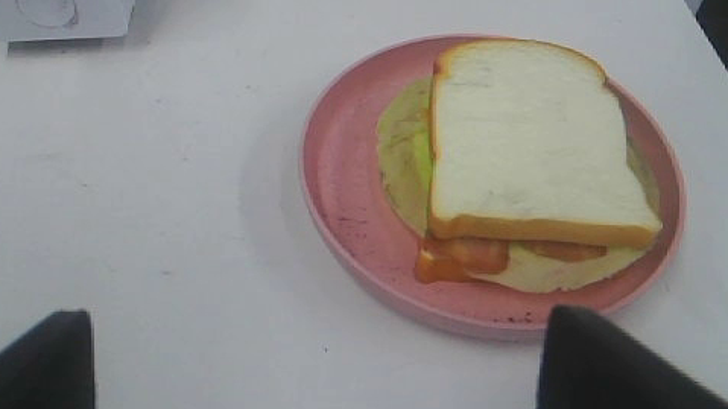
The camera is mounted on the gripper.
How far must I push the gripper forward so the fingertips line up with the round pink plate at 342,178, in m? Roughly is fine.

Roughly 0.31 m.

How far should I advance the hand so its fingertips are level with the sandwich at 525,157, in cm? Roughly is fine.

About 26 cm, forward only.

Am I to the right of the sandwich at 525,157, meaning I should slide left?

nope

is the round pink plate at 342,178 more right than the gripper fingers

yep

